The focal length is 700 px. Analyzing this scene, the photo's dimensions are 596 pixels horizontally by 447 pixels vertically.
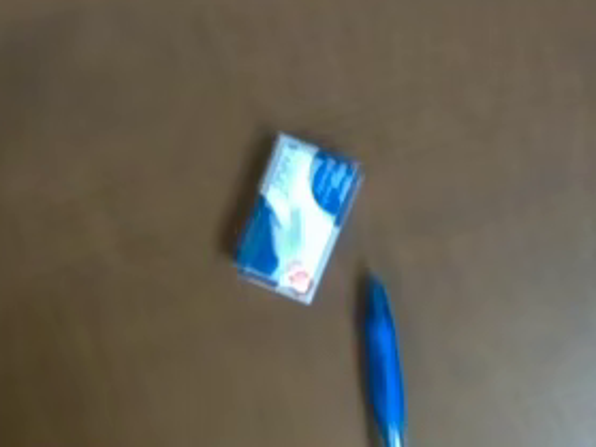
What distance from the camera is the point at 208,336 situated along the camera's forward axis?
0.275 m

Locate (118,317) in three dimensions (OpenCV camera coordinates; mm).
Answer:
(-72, 38, 278)

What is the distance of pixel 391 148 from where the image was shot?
0.878ft

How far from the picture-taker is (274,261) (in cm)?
25.6

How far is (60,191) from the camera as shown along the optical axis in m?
0.278

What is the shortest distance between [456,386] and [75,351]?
15.3cm

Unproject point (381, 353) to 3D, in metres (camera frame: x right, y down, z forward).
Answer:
(0.032, 0.050, 0.262)

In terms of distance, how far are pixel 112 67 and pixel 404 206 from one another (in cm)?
12.6

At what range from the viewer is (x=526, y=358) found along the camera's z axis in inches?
10.44

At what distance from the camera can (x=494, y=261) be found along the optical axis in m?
0.266

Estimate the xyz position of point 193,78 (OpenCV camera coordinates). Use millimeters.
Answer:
(-41, -56, 273)

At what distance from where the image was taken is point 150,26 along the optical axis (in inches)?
10.79

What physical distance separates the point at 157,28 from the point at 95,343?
0.127 m

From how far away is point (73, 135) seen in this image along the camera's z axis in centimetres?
27.7

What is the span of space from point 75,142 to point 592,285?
0.209 m

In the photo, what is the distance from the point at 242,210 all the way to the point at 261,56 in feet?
0.195

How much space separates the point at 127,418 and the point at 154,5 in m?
0.164

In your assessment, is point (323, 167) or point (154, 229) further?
point (154, 229)

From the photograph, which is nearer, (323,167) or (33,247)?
(323,167)

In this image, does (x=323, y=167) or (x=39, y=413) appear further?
(x=39, y=413)

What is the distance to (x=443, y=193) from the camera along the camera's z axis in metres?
0.267
